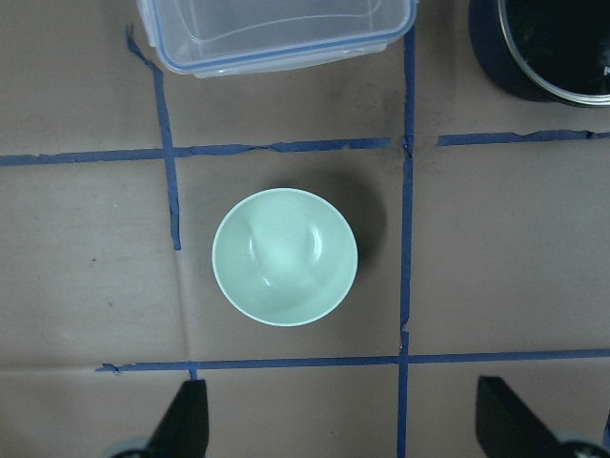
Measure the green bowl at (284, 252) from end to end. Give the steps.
Actual size ~ 13.3 cm
Edge pixels: (213, 257), (356, 257)
Size in the image = 356 - 213 = 143 px
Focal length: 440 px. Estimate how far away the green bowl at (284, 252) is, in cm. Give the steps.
Distance from the camera = focal length * actual size / size in the image = 440 * 13.3 / 143 = 40.9 cm
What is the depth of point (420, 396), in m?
0.501
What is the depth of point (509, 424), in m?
0.122
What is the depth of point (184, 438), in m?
0.118
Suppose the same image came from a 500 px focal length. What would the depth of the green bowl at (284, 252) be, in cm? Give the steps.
Distance from the camera = focal length * actual size / size in the image = 500 * 13.3 / 143 = 46.5 cm
